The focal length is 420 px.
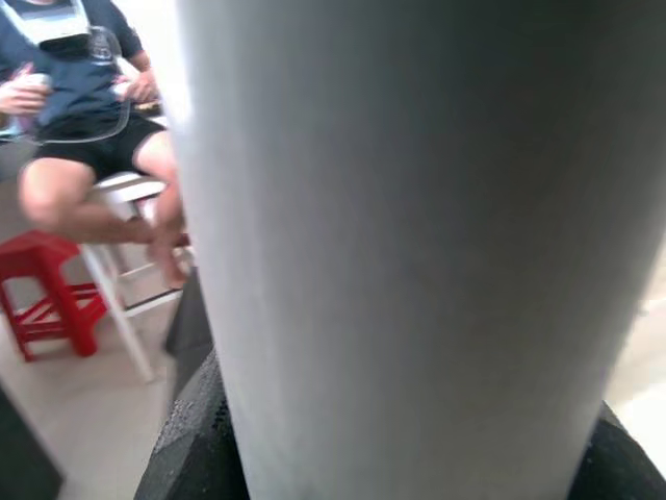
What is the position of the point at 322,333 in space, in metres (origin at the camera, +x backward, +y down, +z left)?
(-0.051, 0.011, 0.001)

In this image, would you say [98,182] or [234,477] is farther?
[98,182]

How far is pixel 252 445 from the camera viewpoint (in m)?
0.06

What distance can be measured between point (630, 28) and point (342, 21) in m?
0.03

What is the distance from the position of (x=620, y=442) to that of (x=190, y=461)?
6.3 cm

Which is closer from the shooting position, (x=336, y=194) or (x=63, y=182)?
(x=336, y=194)

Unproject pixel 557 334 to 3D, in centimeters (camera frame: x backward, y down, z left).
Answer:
(-5.0, 1.1, -2.7)

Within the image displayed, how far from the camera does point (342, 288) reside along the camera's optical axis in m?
0.05

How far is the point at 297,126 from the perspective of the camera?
0.139 feet

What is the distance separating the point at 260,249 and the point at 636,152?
0.04 meters

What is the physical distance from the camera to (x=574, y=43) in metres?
0.04

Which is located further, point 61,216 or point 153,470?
point 61,216

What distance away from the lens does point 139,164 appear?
1002mm

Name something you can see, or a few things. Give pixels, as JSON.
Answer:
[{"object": "red stool", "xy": [48, 291]}, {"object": "seated person", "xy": [72, 115]}]

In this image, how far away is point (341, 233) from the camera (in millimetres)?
46

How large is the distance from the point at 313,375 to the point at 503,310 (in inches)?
0.96

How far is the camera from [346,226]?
4.5 cm

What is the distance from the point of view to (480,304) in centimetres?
4.7
